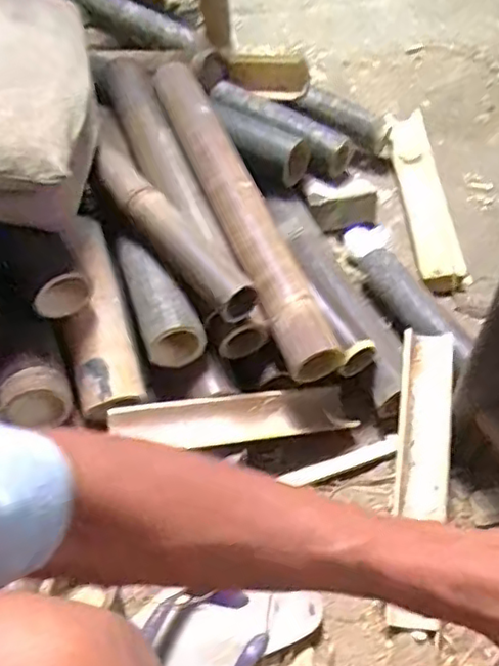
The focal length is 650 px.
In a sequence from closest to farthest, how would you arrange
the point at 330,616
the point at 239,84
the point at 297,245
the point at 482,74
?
1. the point at 330,616
2. the point at 297,245
3. the point at 239,84
4. the point at 482,74

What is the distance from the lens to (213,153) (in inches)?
35.94

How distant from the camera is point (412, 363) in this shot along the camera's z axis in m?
0.79

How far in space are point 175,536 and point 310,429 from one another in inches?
18.74

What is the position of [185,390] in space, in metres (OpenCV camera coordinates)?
(-0.076, 0.070, 0.779)

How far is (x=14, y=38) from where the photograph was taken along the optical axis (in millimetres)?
760

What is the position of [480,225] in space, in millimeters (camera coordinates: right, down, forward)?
(409, -189, 1142)

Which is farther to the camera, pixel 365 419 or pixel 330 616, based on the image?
pixel 365 419

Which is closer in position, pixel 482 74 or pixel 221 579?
pixel 221 579

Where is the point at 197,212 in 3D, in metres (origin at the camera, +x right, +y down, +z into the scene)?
(-0.066, -0.155, 0.866)

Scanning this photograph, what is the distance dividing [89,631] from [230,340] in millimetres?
577

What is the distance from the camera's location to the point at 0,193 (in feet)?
2.21

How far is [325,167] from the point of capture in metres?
1.04

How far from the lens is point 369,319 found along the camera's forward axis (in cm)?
91.7

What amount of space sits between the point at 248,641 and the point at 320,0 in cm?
149.6

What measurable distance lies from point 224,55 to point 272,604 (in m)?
0.86

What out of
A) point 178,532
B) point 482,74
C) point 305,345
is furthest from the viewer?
point 482,74

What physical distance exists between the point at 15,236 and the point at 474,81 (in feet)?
3.51

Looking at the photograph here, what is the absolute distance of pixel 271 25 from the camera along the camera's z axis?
151.9cm

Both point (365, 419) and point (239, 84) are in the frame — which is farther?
point (239, 84)

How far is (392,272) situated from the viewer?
36.39 inches

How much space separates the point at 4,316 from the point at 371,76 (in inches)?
38.25

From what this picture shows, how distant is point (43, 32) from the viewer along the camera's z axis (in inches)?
31.56
